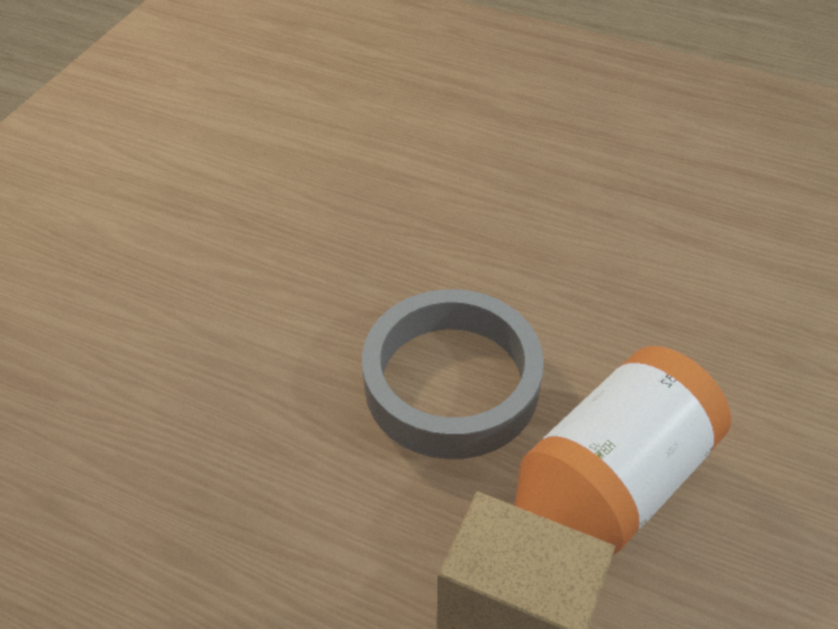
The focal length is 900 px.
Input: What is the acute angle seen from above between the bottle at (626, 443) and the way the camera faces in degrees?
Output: 46 deg
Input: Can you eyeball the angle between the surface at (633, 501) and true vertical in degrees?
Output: 38 deg
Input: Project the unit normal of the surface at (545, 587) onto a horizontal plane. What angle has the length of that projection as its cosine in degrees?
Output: 90 deg
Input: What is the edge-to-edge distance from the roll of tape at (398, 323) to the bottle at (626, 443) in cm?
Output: 2cm
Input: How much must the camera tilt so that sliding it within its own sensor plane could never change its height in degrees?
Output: 40 deg
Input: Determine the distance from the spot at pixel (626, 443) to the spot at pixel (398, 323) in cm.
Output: 15cm
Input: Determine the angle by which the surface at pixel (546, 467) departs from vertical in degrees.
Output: 46 deg
